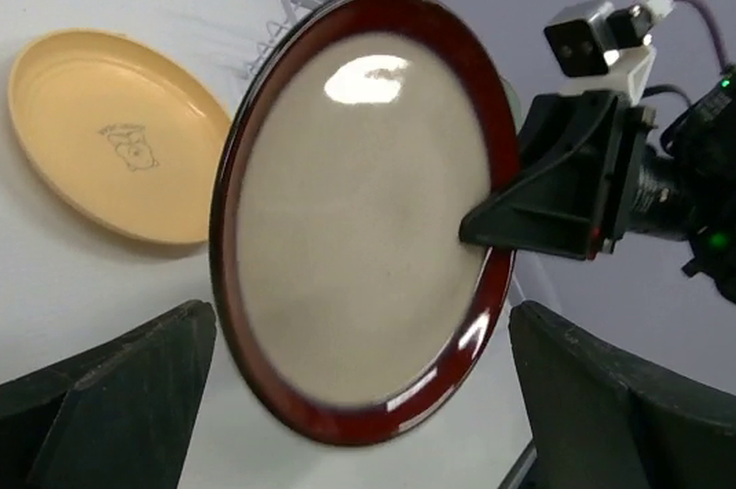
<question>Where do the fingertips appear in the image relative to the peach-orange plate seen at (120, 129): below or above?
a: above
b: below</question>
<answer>b</answer>
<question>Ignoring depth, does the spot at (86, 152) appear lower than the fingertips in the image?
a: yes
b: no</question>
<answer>b</answer>
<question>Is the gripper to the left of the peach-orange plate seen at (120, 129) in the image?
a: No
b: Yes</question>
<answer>a</answer>
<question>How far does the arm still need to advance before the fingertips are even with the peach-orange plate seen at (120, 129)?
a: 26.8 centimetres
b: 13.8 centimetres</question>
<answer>a</answer>
